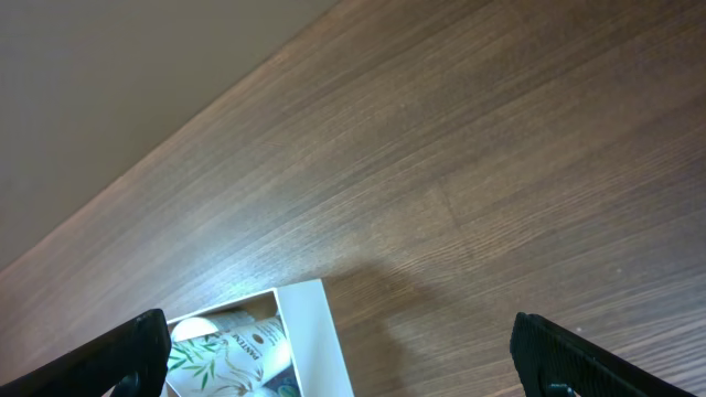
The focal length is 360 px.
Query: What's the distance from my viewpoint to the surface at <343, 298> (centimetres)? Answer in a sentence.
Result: That's 43.6 cm.
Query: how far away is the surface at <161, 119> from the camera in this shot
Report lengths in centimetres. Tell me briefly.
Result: About 54.3 cm from the camera.
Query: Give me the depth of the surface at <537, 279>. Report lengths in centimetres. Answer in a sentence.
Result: It's 36.2 cm away.
